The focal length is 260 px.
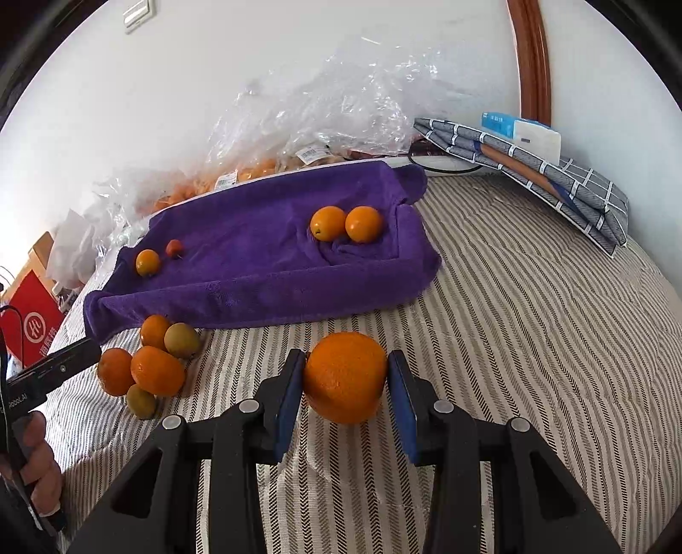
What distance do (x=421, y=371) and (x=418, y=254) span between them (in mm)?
73

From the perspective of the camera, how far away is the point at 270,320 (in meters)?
0.18

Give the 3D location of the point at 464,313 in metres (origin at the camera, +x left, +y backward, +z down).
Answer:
(-0.079, -0.164, 0.016)

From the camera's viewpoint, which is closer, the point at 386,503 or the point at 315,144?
the point at 386,503

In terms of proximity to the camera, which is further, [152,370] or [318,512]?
[152,370]

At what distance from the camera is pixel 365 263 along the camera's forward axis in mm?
156

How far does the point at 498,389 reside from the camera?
4.79 inches

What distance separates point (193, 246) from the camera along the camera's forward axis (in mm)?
285

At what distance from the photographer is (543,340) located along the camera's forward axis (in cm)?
13.5

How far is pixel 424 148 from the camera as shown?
1.107 feet

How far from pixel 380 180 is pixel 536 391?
257 millimetres

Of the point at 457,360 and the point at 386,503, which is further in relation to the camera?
the point at 457,360

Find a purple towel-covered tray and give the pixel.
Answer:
(264,272)

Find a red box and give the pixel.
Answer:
[31,323]

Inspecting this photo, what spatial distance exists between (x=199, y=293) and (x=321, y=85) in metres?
0.39

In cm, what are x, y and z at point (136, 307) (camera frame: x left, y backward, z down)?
(19.3, -18.5, 1.7)

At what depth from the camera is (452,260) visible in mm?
203

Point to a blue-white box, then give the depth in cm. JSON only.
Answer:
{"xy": [536, 140], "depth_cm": 25.5}

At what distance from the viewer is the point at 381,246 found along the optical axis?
21.0cm

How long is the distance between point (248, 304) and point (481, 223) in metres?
0.23
